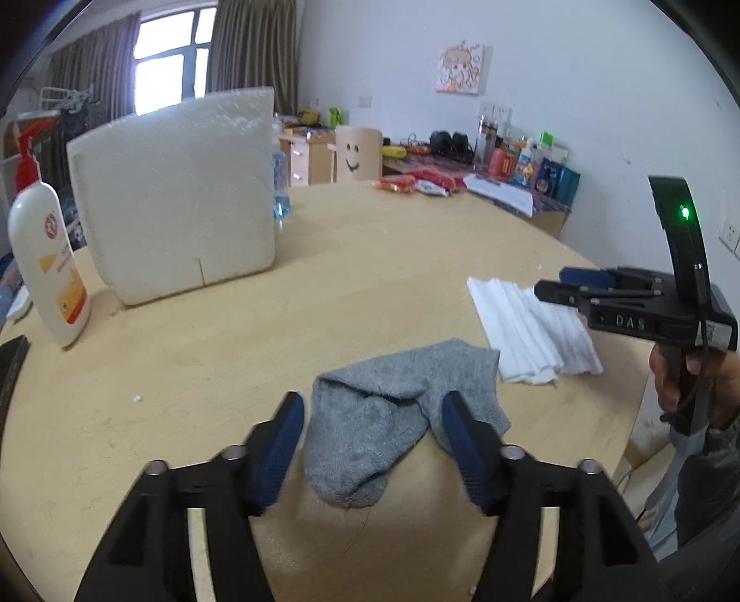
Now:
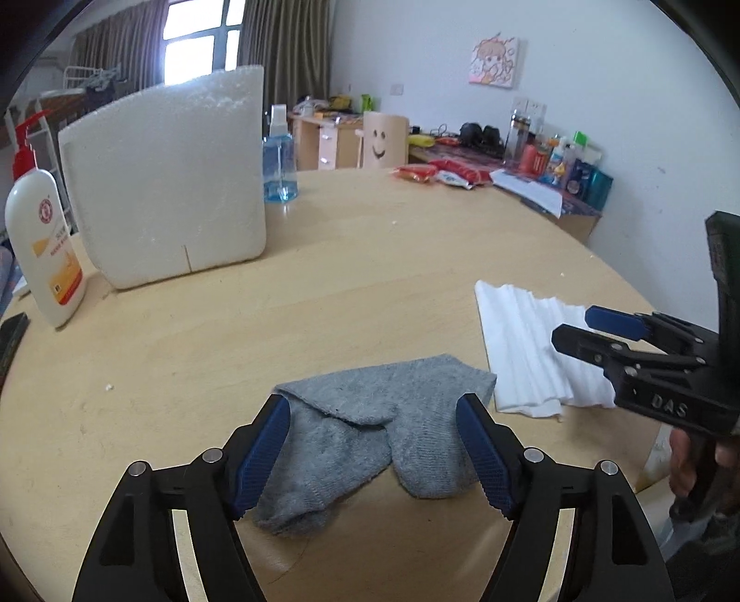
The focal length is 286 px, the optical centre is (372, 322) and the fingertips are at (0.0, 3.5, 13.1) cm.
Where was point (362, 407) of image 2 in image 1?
[397, 384]
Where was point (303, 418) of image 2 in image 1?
[347, 400]
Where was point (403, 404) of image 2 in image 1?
[431, 378]
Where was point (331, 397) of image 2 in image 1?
[370, 378]
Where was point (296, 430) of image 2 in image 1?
[342, 411]
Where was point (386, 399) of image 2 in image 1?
[415, 376]
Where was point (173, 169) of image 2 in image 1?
[189, 184]
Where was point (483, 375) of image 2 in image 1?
[489, 352]
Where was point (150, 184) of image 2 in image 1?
[165, 198]
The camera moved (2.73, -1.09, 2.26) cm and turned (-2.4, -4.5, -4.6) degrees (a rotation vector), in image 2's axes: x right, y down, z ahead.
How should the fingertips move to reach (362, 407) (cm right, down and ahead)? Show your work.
In image 1: (397, 384)
Lens distortion: small
Corrected for the turn = (397, 384) rotated by (2.4, 4.5, 4.6) degrees = (415, 375)
Parallax in x = 415 - 362 = 53 px
Pixels from centre = 415 - 372 = 43 px
Depth = (focal length × move right - pixels from centre × move ahead) / parallax = (286 × 2.73 - 43 × 2.26) / 53 = (780.78 - 97.18) / 53 = 683.6 / 53 = 12.9 cm
Right of the camera ≈ -0.5 cm
Down from the camera ≈ 4.0 cm
Offset = (right, down, depth) - fingertips = (-0.5, 4.0, 12.9) - (0.0, 3.5, 13.1) = (-0.5, 0.5, -0.2) cm
If I closed now, would that point be between the fingertips? yes
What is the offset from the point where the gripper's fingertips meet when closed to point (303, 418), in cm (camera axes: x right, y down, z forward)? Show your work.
In image 1: (347, 400)
Lens distortion: small
Corrected for the turn = (347, 400) rotated by (2.4, 4.5, 4.6) degrees = (364, 386)
Parallax in x = 364 - 303 = 61 px
Pixels from centre = 364 - 372 = -8 px
Depth = (focal length × move right - pixels from centre × move ahead) / parallax = (286 × 2.73 - (-8) × 2.26) / 61 = (780.78 - (-18.08)) / 61 = 798.86 / 61 = 13.1 cm
Right of the camera ≈ -3.4 cm
Down from the camera ≈ 4.7 cm
Offset = (right, down, depth) - fingertips = (-3.4, 4.7, 13.1) - (0.0, 3.5, 13.1) = (-3.4, 1.2, 0.0) cm
If I closed now, would that point be between the fingertips? maybe
